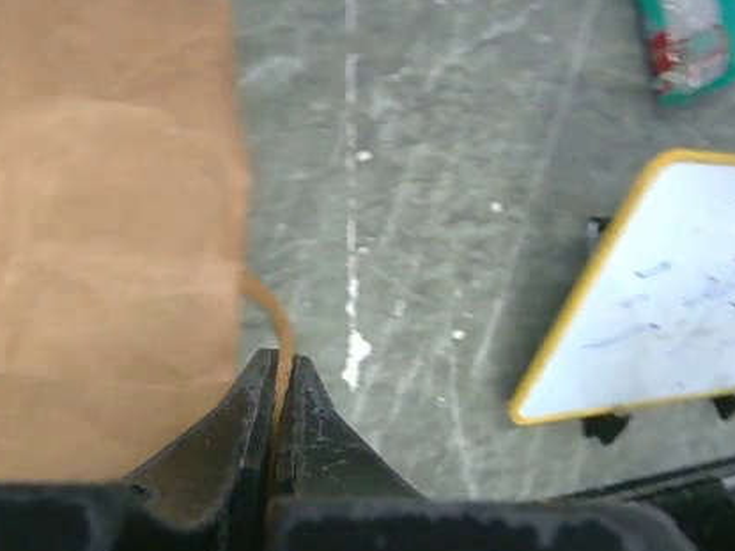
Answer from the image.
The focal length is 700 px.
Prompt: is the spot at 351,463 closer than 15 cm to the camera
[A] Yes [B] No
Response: [A]

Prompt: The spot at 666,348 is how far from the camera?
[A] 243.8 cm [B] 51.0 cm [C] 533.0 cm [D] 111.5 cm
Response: [B]

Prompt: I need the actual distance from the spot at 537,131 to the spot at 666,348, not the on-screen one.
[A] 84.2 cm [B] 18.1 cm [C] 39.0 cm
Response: [B]

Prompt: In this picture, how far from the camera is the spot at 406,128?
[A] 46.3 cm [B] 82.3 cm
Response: [A]

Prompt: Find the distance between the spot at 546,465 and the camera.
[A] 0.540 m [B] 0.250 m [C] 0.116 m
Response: [A]

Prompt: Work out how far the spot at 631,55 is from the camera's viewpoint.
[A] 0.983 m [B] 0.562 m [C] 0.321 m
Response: [B]

